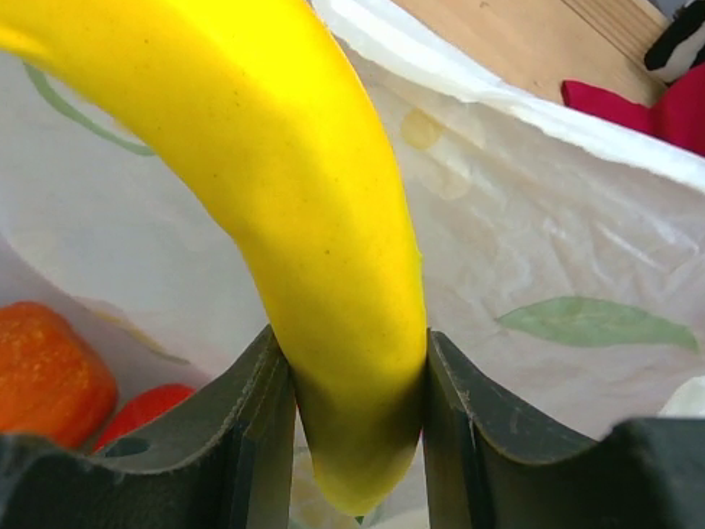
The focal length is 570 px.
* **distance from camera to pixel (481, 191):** 16.8 centimetres
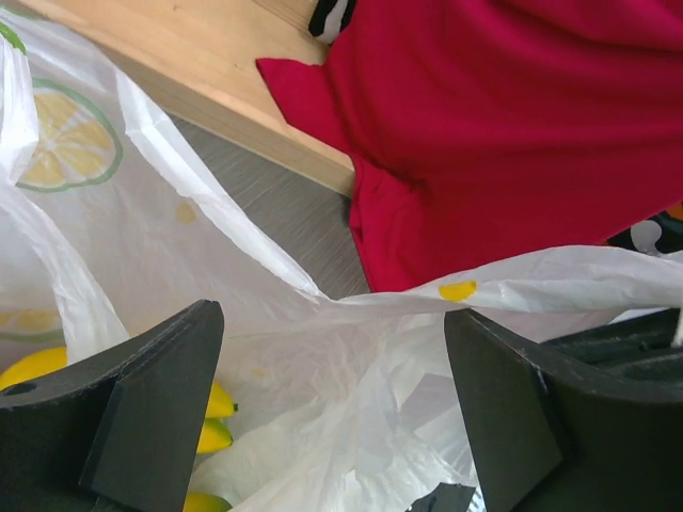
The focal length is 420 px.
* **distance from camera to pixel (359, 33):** 50.5 centimetres
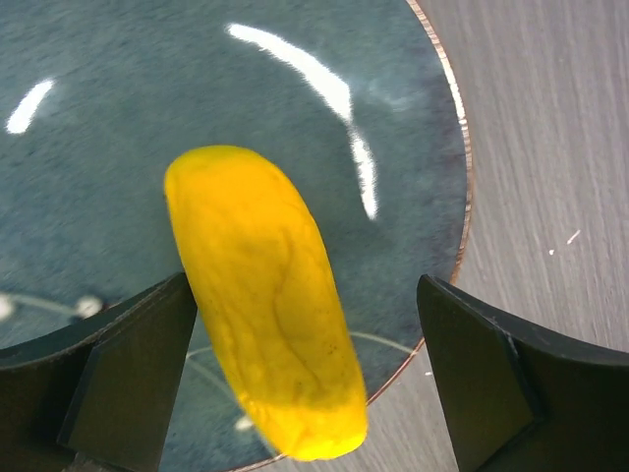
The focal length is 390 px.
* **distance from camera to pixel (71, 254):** 13.5 centimetres
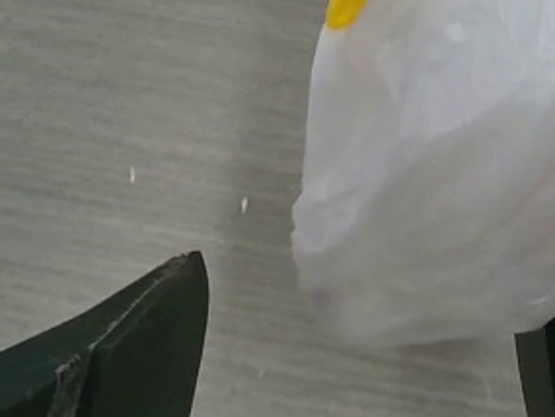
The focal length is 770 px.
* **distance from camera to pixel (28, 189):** 23.9 centimetres
